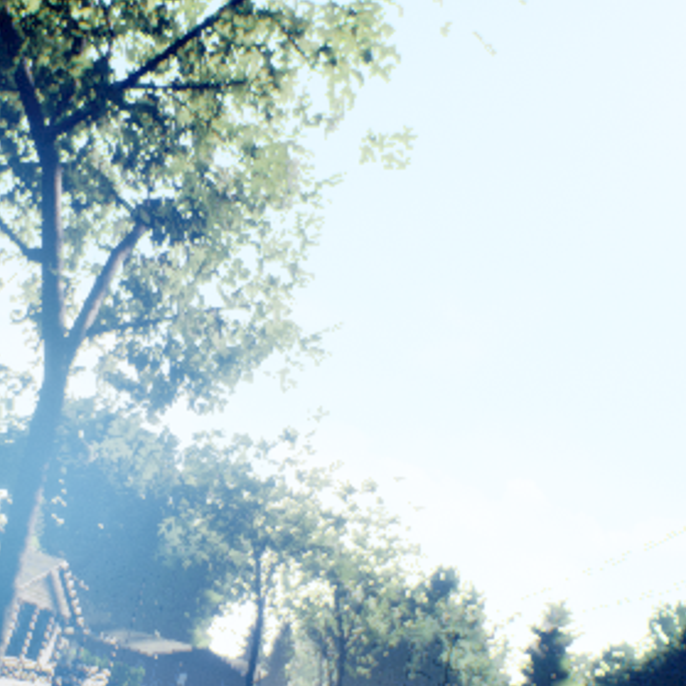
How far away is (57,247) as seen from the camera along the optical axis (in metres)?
15.9

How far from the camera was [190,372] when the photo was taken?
60.0 ft

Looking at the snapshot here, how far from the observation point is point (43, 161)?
53.0 feet

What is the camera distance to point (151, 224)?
63.7 ft

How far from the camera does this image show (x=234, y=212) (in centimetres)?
2404

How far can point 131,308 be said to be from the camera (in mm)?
18359

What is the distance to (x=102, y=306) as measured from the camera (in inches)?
653

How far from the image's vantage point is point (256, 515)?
57.3 m

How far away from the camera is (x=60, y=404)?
15.2m
